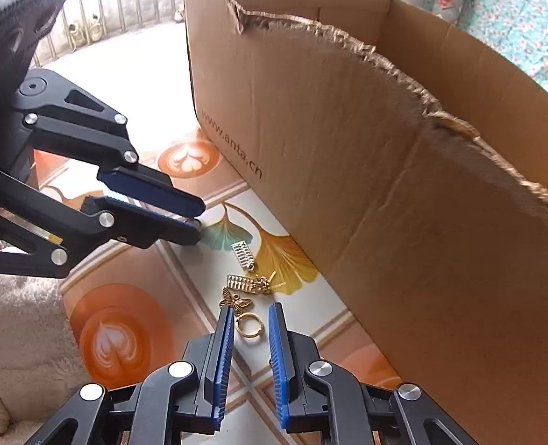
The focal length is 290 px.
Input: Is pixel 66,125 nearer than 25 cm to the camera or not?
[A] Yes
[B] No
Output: [A]
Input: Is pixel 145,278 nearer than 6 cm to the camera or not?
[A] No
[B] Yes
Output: [A]
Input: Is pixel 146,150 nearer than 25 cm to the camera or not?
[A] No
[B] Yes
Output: [B]
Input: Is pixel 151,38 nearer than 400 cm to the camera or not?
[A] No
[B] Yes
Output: [B]
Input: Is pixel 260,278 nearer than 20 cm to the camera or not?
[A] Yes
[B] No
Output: [A]
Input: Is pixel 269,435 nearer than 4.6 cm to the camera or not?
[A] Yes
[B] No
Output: [B]
